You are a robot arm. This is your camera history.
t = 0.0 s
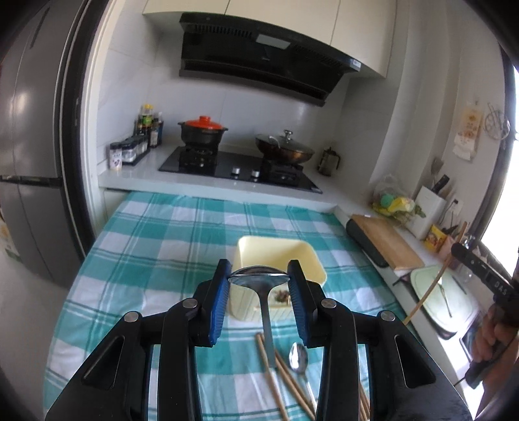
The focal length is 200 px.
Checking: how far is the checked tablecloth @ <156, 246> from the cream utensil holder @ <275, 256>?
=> approx 12.1 inches
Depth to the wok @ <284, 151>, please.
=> 34.3 inches or so.
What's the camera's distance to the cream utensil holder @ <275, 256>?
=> The cream utensil holder @ <275, 256> sits about 17.1 inches away.
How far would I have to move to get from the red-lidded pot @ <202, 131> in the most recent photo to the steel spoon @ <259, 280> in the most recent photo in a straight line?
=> It's about 33.6 inches.
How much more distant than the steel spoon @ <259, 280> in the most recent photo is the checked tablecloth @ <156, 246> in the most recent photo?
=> I'd say 14.5 inches.
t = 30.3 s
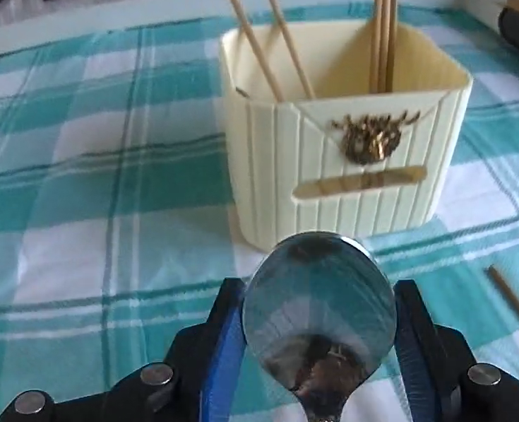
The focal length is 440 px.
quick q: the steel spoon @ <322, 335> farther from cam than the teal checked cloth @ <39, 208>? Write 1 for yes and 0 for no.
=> 0
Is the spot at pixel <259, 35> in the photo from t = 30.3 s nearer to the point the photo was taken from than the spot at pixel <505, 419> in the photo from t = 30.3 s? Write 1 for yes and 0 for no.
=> 0
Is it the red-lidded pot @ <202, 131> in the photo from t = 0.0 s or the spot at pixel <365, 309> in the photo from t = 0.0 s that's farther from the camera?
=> Looks like the red-lidded pot @ <202, 131> in the photo from t = 0.0 s.
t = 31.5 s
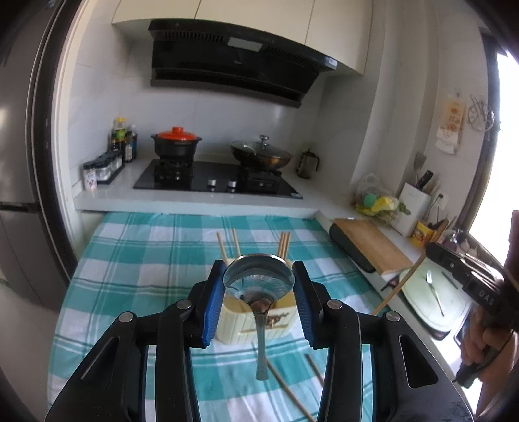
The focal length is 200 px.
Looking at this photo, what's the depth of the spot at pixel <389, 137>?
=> The camera is 33.8 inches from the spot at pixel <389, 137>.
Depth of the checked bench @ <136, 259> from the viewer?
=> Looks like 18.1 inches.
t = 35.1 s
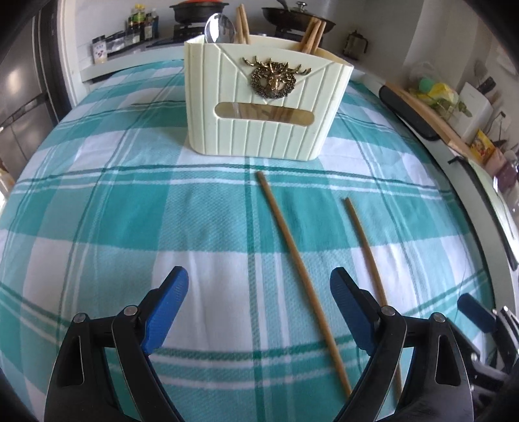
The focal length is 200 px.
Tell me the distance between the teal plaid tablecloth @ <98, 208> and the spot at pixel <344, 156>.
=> About 12.0 inches apart.
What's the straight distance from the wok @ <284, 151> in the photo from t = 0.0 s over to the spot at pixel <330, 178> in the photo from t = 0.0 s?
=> Close to 20.1 inches.
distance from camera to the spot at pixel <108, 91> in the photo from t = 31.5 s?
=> 24.3 inches or so.
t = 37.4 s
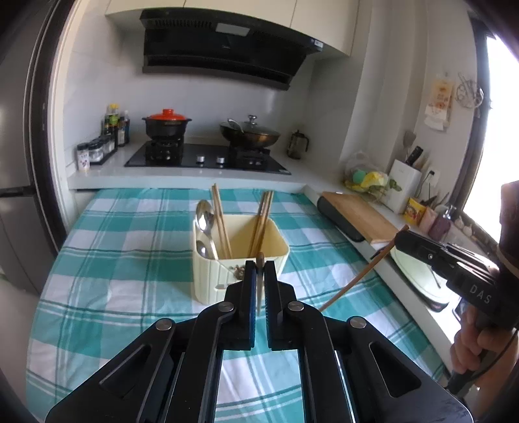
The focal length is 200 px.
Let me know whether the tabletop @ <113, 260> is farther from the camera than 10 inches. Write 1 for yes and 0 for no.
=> 1
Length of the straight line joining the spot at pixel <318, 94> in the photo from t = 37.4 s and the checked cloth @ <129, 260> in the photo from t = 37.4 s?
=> It comes to 51.4 inches.
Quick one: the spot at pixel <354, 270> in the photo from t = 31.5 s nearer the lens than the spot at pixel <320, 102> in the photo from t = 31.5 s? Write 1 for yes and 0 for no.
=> 1
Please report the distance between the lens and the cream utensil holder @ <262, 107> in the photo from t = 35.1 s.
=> About 6.6 inches from the camera.
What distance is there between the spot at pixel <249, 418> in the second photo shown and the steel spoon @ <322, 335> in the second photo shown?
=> ~6.2 inches
